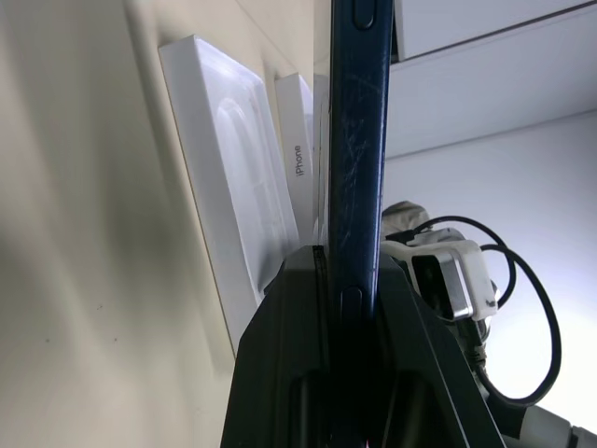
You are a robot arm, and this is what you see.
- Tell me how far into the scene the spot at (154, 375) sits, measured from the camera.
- 5.7 in
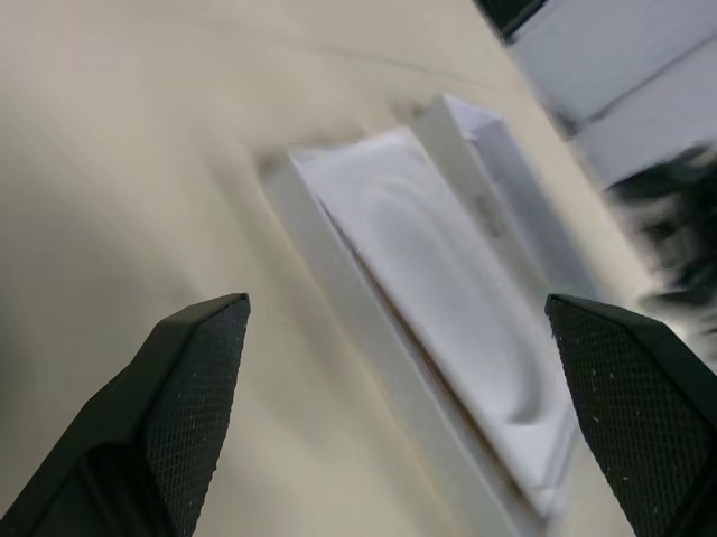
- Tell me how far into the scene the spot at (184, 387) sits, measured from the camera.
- 2.6 in
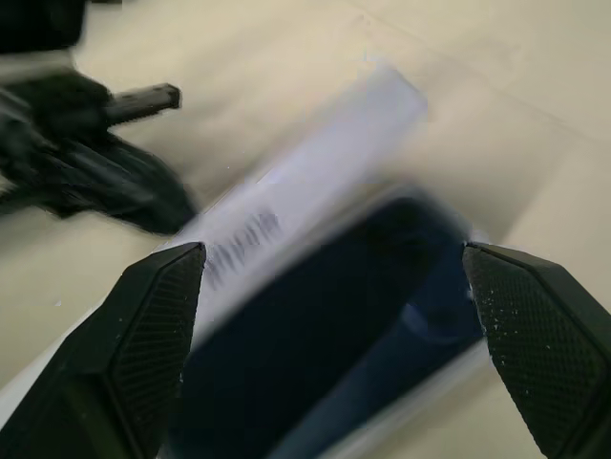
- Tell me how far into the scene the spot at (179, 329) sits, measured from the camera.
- 3.2 in
